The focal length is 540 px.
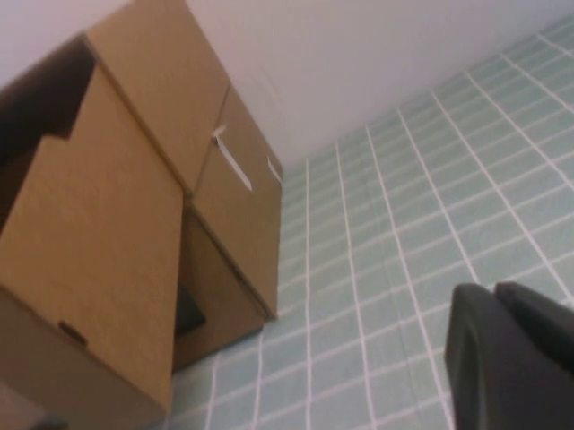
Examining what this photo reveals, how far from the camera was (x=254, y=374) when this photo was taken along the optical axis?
1.530 ft

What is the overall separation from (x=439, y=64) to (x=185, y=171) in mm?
470

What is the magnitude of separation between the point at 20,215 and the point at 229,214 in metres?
0.270

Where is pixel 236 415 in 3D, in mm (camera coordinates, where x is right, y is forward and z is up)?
(-35, 438, -157)

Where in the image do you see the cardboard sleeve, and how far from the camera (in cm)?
(224,161), 58.5 cm

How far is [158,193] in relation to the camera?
1.373 ft

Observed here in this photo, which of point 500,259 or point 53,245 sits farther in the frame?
point 500,259

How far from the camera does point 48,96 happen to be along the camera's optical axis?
0.518 metres

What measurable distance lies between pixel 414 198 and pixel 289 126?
0.304 m

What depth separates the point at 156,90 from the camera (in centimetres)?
49.2

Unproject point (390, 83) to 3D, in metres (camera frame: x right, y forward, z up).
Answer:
(0.159, 0.783, 0.198)

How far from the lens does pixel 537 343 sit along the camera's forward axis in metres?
0.083

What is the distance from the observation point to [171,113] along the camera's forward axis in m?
0.503

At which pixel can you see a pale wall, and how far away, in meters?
(359, 54), 0.762 meters

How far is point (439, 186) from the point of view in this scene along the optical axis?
55.2 cm

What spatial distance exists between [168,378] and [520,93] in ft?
1.692

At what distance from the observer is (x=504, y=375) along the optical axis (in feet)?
0.231

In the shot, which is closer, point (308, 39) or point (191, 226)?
point (191, 226)
